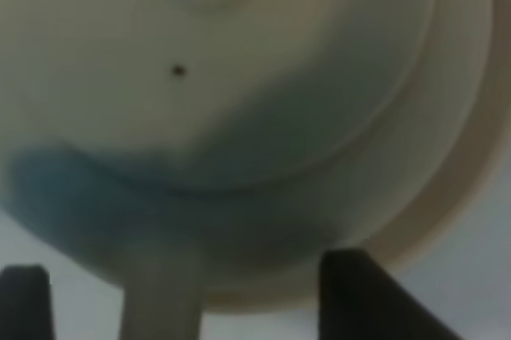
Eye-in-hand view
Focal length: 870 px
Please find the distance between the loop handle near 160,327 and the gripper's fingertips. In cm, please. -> 0.7 centimeters.
